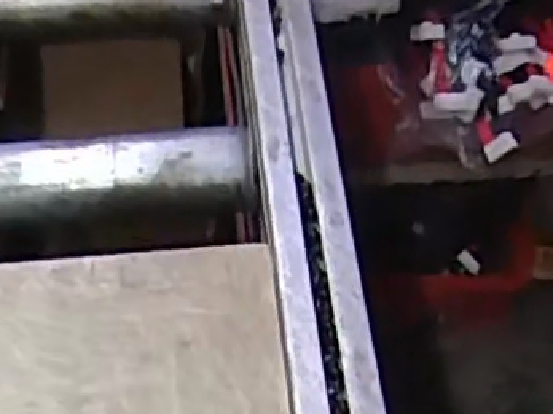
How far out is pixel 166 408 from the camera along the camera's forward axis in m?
0.425

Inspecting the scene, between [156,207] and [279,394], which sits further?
[156,207]

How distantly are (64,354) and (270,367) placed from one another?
3.70 inches

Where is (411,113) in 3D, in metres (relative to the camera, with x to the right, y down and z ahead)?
(0.125, -0.086, 0.913)

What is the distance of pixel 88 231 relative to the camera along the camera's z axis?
54.7 cm

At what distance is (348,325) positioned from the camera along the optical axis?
1.481ft

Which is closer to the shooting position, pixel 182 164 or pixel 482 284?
pixel 182 164

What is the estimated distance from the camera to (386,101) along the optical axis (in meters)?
0.959

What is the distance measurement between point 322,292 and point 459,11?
44.1cm

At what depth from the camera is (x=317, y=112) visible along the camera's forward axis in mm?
530

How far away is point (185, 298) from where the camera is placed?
1.517 ft

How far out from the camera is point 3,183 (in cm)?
52.0

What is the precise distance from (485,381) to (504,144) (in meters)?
0.506

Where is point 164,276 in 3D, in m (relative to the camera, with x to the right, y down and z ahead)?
(-0.054, 0.034, 0.470)

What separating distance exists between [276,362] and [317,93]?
6.49 inches

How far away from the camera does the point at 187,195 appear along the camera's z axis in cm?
53.6

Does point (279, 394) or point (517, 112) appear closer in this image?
point (279, 394)

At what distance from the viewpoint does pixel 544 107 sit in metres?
0.860

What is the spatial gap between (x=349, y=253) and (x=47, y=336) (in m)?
0.150

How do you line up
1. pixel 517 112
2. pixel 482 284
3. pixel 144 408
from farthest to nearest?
pixel 482 284 > pixel 517 112 > pixel 144 408

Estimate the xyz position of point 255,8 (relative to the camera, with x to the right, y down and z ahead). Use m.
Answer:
(-0.013, -0.118, 0.588)

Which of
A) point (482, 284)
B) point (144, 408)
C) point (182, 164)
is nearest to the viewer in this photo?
point (144, 408)

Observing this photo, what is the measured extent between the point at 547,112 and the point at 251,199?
407 millimetres
